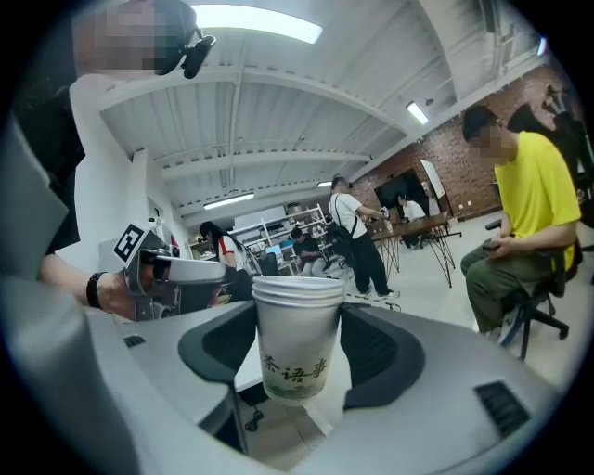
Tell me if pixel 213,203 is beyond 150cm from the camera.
yes
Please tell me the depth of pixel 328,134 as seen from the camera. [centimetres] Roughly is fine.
Somewhere near 253cm.
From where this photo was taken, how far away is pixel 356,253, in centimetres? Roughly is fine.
157cm or so.
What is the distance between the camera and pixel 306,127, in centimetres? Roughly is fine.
217cm from the camera.
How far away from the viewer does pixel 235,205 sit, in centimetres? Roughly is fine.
That's 386cm.
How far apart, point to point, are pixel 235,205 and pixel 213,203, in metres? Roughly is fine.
Looks like 1.08m.
